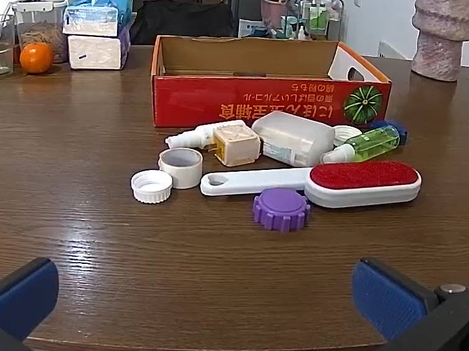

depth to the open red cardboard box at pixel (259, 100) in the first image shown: 602 millimetres
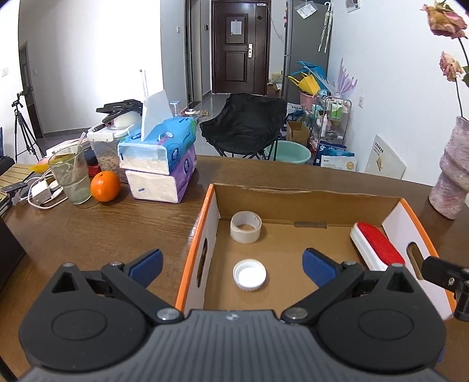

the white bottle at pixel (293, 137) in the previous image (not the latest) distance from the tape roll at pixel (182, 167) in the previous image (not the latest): 129 millimetres
